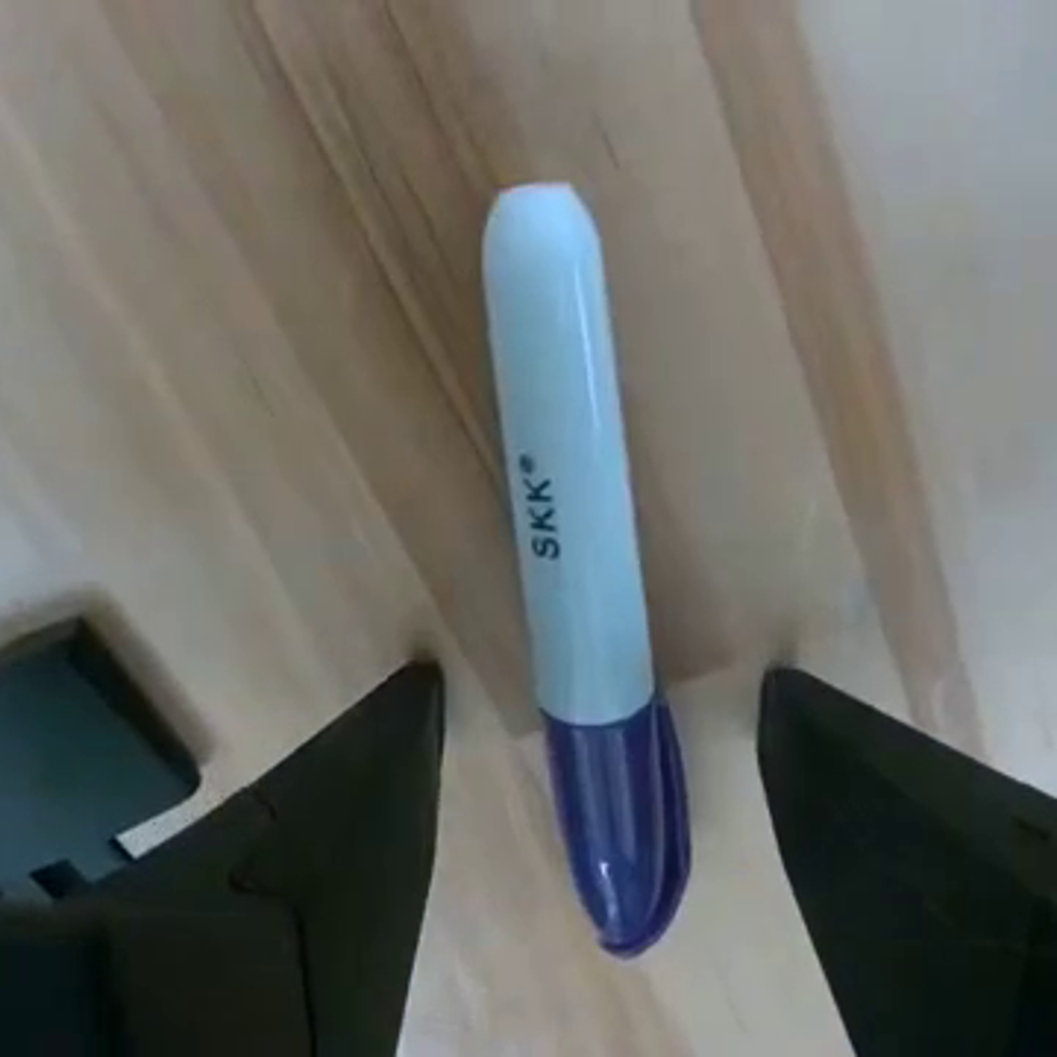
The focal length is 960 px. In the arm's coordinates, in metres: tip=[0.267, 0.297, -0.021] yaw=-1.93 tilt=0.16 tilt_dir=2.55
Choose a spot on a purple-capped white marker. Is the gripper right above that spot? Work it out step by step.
Purple-capped white marker: at (612, 744)
Where the gripper would land: (600, 695)
Error right in the picture ≈ -0.001 m
Error up in the picture ≈ 0.010 m (as if seen from straight overhead; perspective puts the point's pixel below the landing spot)
Picture right, in the arm's axes = (cos(yaw), sin(yaw)) = (cos(-1.93), sin(-1.93)) = (-0.352, -0.936)
Picture up, in the arm's axes = (-sin(yaw), cos(yaw)) = (0.936, -0.352)
Move = error right · picture right + error up · picture up = -0.001 · (-0.352, -0.936) + 0.010 · (0.936, -0.352) = (0.010, -0.003) m
Target = tip + move = (0.267, 0.297) + (0.010, -0.003) = (0.277, 0.294) m
Length of the move = √(0.010² + (-0.003)²) = 0.010 m
Lined up (within 0.02 m)? 0.010 < 0.02, so yes
